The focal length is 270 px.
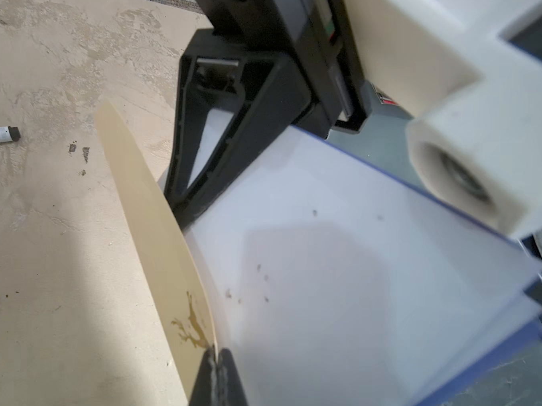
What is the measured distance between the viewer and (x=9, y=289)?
0.713 ft

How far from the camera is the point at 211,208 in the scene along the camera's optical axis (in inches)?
4.57

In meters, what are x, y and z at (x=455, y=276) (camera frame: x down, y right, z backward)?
(0.019, 0.048, -0.083)

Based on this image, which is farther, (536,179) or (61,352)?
(61,352)

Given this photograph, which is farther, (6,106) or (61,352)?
(6,106)

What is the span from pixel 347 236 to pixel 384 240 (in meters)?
0.010

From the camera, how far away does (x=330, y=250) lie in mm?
96

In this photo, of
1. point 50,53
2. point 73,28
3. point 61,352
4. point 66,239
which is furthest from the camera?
point 73,28

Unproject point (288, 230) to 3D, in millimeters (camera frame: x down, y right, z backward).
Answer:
(10, 5, -103)

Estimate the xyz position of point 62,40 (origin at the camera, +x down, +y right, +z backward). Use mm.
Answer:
(-231, -314, -356)

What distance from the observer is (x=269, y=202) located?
10.8cm

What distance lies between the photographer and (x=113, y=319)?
25.4 cm

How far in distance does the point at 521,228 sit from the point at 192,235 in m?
0.100

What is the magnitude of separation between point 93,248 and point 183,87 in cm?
23.8

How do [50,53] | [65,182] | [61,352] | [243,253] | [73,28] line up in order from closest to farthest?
[243,253] < [61,352] < [65,182] < [50,53] < [73,28]

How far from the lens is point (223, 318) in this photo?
10.2 cm

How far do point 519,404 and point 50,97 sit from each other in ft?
2.645

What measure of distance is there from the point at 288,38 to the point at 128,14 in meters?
0.507

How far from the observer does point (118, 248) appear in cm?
28.3

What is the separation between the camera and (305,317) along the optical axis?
0.313ft

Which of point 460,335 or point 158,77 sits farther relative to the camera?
point 158,77

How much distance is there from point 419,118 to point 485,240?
3.4 centimetres

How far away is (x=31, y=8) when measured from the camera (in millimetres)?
353
